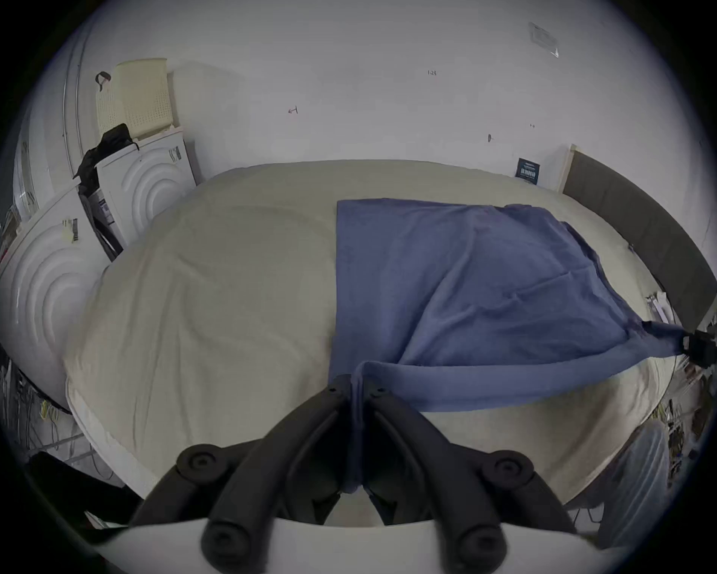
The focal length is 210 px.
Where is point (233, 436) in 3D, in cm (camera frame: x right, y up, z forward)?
(-11.7, -14.0, 14.5)

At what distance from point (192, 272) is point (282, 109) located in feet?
3.07

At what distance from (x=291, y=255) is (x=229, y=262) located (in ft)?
0.37

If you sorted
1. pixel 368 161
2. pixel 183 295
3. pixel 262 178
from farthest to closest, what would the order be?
pixel 368 161 → pixel 262 178 → pixel 183 295

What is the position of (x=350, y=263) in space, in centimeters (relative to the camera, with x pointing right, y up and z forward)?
(-1.1, 3.3, 29.8)

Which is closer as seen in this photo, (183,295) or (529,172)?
(183,295)

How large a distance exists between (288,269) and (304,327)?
0.10 m

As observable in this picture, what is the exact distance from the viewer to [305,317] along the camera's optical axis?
0.24 metres

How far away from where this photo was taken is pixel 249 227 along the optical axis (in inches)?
15.58

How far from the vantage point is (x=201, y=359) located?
0.647ft

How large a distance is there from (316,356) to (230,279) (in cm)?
19.0

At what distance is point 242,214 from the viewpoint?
0.45m

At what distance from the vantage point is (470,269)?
267mm

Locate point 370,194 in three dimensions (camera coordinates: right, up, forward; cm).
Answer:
(3.0, 22.6, 49.4)

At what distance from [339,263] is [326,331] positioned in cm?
10.9

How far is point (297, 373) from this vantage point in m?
0.20

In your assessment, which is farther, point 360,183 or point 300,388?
point 360,183

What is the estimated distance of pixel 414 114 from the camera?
76.9cm

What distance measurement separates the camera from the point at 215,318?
23.9cm

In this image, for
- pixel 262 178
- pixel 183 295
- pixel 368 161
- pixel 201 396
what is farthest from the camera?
pixel 368 161

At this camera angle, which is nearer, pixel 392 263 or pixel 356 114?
pixel 392 263

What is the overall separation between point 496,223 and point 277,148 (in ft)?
3.43

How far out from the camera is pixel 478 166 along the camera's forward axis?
2.993 feet
